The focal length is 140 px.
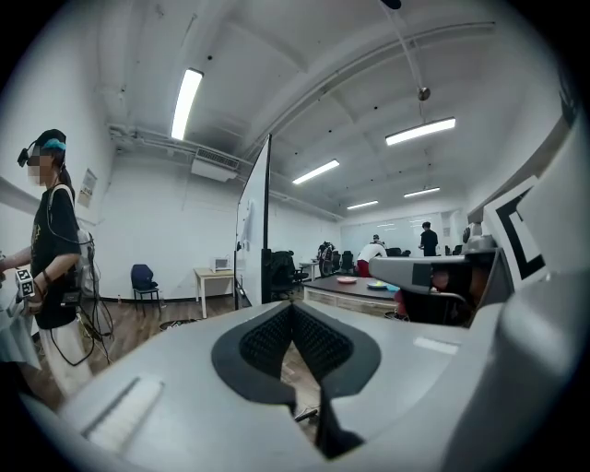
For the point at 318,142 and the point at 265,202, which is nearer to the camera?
the point at 265,202

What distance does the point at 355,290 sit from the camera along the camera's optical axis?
53.98 inches

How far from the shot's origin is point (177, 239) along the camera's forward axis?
251.0cm

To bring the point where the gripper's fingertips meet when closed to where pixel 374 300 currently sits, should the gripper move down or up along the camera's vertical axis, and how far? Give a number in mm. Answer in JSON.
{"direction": "down", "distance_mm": 577}

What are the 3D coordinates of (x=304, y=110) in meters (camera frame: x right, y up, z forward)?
(0.201, 2.069, 1.870)

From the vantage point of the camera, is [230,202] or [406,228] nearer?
[230,202]

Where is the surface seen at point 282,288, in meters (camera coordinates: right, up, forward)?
(-0.206, -1.110, 2.723)

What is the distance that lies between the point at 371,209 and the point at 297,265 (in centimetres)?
417.0

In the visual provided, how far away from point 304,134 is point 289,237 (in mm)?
3052

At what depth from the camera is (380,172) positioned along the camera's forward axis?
410.7 cm

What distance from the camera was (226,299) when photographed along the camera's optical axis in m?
2.96

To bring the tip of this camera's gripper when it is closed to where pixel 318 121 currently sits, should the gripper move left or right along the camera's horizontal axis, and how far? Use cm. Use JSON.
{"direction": "right", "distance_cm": 51.9}

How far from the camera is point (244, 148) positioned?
2.83 m

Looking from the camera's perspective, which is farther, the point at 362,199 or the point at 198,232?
the point at 362,199

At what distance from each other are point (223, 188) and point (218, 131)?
1.44 meters

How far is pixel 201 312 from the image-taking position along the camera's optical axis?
2.09m

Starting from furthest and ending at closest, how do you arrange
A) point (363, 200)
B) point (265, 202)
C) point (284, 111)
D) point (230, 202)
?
1. point (363, 200)
2. point (230, 202)
3. point (284, 111)
4. point (265, 202)

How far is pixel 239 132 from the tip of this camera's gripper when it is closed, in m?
3.32

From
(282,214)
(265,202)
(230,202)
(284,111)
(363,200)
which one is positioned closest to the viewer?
(265,202)

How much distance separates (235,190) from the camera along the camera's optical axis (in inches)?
141.30

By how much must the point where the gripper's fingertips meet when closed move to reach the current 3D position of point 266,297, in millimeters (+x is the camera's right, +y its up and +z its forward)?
(-102, -179, 367)

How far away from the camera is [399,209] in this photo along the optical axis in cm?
490.5

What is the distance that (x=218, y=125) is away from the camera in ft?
6.99

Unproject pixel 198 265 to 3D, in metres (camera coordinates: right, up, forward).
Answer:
(-2.147, -0.717, 2.795)

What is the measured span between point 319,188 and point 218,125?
166.30 inches

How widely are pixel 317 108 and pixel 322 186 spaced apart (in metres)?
3.38

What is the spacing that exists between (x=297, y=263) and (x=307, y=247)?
31.49 inches
